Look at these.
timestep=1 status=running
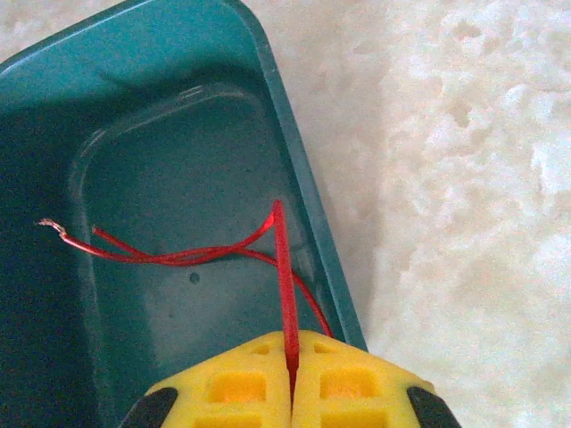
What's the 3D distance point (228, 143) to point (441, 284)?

Close to 13.6 cm.

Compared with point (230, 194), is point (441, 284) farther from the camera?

nope

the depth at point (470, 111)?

I'd estimate 18.0 cm.

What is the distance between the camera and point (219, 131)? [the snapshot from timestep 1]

I'd estimate 20.5 cm.

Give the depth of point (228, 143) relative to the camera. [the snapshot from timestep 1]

About 20.3 cm from the camera.

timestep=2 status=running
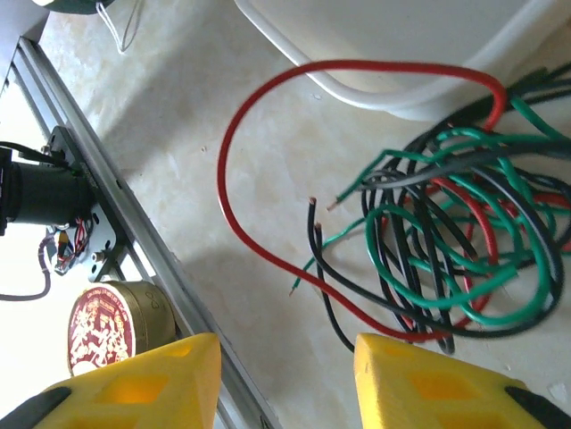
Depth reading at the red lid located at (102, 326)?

Roughly 28.1 cm.

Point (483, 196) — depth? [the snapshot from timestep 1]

Looks like 17.1 cm.

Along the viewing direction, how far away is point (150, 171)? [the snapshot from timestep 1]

21.1 cm, roughly.

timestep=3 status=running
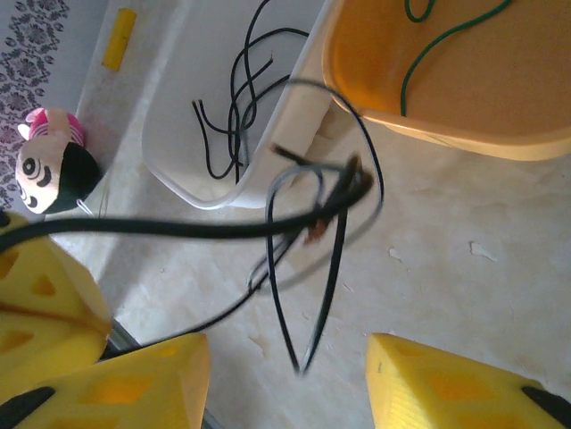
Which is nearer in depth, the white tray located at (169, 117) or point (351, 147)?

Point (351, 147), I think.

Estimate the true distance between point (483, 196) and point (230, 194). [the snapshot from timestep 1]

Best guess: 13.0 cm.

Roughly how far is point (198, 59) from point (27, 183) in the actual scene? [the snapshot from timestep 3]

Straight line: 29.6 cm.

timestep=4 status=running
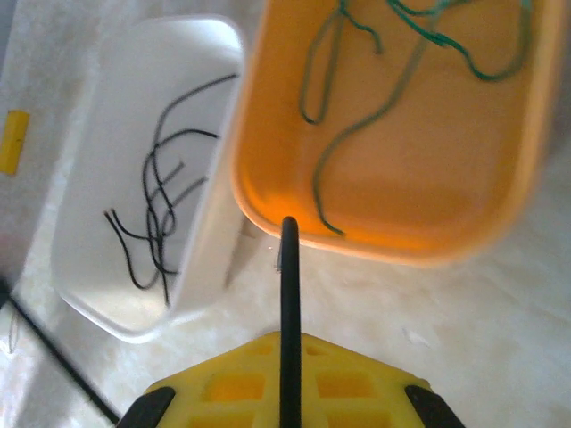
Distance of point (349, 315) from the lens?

Roughly 23.9 cm.

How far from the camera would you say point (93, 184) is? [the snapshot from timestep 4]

I'd estimate 32.0 cm.

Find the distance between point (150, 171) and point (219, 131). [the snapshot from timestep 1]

About 4.9 cm.

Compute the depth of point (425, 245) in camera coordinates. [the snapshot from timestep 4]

Depth: 21.9 cm.

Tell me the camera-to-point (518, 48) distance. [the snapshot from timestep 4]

The camera is 20.9 cm from point (518, 48).

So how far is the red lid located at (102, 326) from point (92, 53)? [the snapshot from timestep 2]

Approximately 30.4 cm.

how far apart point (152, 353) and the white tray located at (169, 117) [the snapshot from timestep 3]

30.5 cm or so.

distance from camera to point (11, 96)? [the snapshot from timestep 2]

I'd say 53.4 cm.

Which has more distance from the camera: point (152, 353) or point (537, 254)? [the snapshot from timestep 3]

The farther one is point (537, 254).

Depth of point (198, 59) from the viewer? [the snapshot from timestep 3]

Point (198, 59) sits about 34.3 cm away.

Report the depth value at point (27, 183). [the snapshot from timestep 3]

Estimated at 45.3 cm.

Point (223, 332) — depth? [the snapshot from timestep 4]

I'd say 28.5 cm.

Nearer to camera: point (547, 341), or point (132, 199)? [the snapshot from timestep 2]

That's point (547, 341).

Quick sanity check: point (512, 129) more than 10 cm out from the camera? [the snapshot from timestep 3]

yep

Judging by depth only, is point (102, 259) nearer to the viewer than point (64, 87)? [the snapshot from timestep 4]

yep

